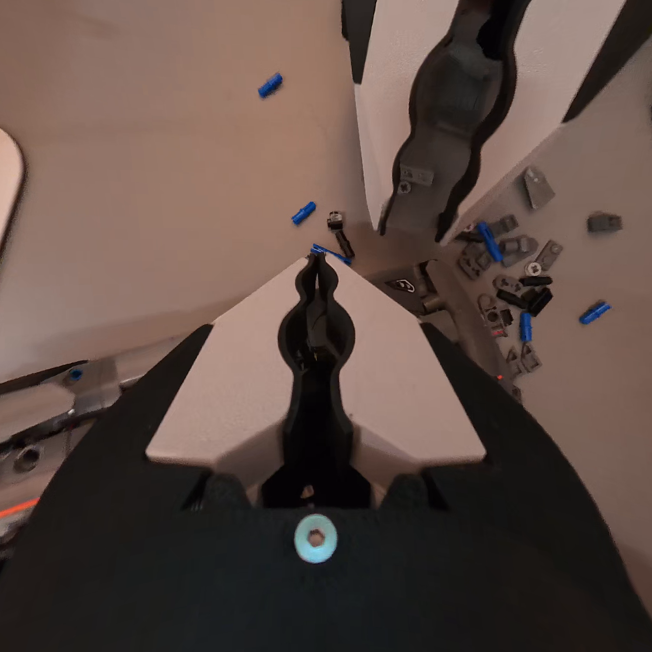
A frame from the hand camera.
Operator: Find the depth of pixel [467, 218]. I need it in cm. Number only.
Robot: 14.8
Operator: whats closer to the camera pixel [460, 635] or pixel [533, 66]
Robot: pixel [460, 635]
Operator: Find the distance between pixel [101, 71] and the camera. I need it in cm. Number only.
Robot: 19.0
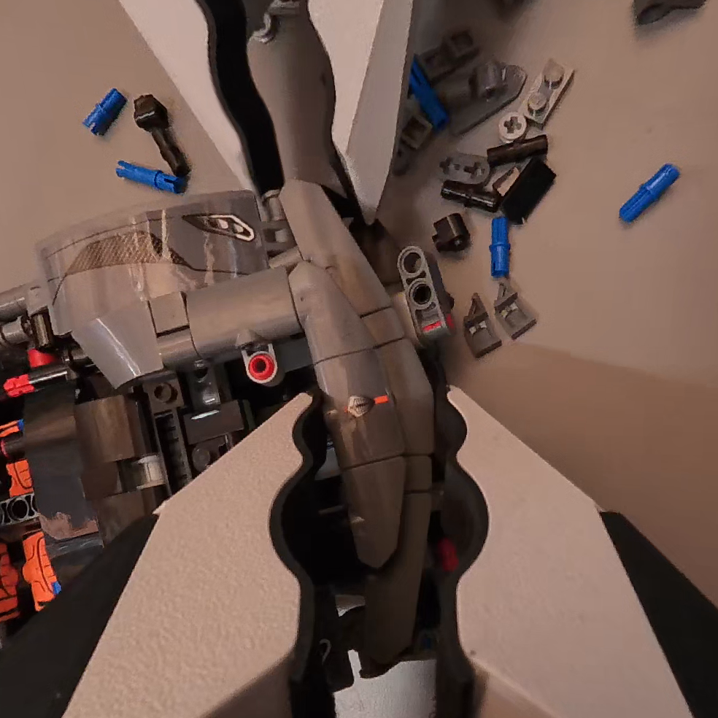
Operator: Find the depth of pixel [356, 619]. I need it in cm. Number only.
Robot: 12.9
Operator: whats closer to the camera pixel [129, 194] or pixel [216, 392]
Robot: pixel [216, 392]
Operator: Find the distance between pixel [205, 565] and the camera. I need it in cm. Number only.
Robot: 8.1
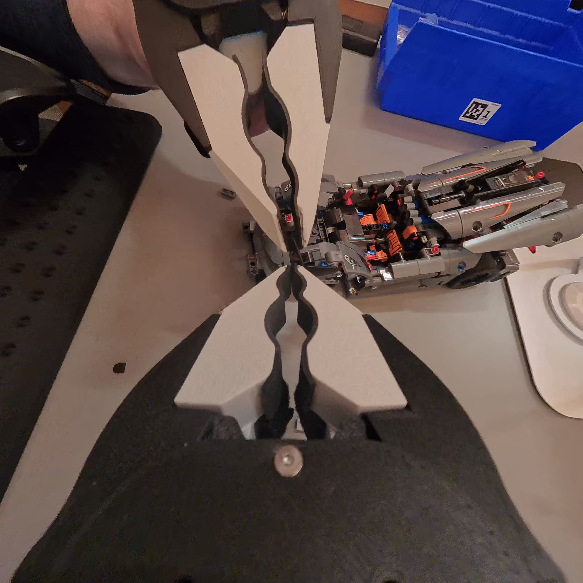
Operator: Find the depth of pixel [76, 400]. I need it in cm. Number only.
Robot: 18.9
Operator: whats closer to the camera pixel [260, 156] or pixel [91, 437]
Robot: pixel [260, 156]
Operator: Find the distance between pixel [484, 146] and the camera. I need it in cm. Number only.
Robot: 37.5
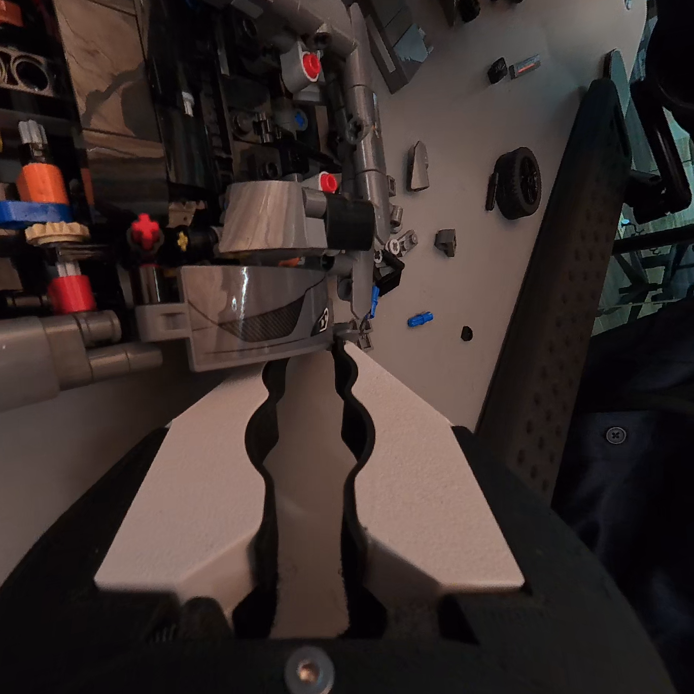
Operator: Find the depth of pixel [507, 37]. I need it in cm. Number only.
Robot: 31.1
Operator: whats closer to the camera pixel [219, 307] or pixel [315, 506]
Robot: pixel [219, 307]
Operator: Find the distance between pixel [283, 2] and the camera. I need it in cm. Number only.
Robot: 10.8
